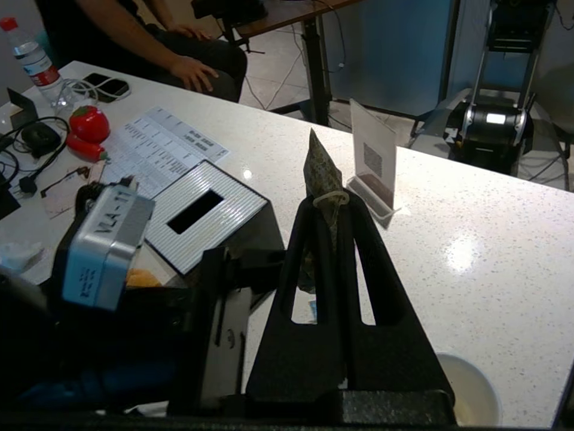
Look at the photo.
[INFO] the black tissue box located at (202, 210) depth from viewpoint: 47.8cm
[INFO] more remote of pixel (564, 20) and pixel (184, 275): pixel (564, 20)
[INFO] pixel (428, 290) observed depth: 50.7cm
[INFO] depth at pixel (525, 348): 44.0cm
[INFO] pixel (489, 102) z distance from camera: 131.4cm
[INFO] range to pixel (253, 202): 46.3cm
